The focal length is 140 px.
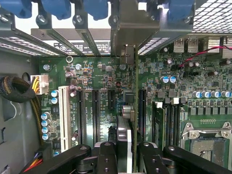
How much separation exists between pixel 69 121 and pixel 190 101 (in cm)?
16.7

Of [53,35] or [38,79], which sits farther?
[38,79]

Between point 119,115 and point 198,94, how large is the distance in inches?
4.28

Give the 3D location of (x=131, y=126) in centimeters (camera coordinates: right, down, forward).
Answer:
(1.4, 3.4, 12.5)

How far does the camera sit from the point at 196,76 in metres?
0.19

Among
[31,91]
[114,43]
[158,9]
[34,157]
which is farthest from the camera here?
[34,157]

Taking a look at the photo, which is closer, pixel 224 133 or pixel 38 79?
pixel 38 79

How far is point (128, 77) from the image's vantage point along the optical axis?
190 millimetres

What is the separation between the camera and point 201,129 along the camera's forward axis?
0.20 metres

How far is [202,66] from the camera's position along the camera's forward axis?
19.3 cm

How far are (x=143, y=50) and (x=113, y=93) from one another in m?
0.07

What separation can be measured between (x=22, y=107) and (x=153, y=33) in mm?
162

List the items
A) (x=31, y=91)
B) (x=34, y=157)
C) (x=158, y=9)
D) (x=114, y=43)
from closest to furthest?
(x=158, y=9) → (x=114, y=43) → (x=31, y=91) → (x=34, y=157)

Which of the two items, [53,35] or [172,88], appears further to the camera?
[172,88]

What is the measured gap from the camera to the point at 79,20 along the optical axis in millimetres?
78

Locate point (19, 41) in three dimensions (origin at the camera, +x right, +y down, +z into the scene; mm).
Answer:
(-70, -35, 103)

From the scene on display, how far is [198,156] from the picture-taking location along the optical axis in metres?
0.09

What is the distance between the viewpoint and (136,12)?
7.7 centimetres

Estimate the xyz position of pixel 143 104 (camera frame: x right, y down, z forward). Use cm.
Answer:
(3.7, 2.0, 18.5)

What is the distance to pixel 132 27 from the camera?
8.2cm

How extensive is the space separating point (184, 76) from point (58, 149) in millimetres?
196

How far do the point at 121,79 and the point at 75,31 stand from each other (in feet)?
0.36

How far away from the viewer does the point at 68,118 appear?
7.35 inches
